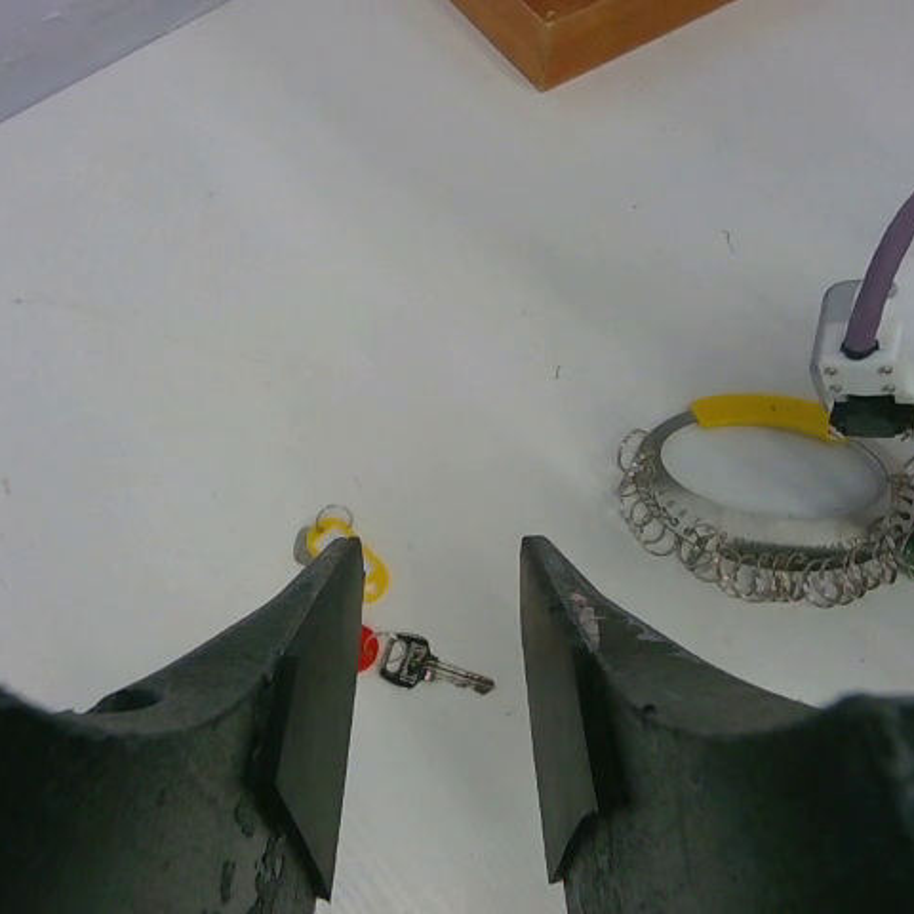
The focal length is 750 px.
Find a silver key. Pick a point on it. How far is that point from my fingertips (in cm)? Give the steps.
Where the fingertips would meet: at (437, 551), depth: about 14.9 cm
Silver key: at (410, 665), depth: about 33.7 cm
Forward = object depth - fingertip depth = 33.7 - 14.9 = 18.8 cm
Right of the fingertips: about -1.5 cm
Down from the fingertips: about 7.6 cm
Total distance = sqrt(forward^2 + right^2 + down^2) = sqrt(18.8^2 + (-1.5)^2 + 7.6^2) = 20.3 cm
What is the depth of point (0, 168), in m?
0.480
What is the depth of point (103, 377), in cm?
41.1
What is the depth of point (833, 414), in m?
0.240
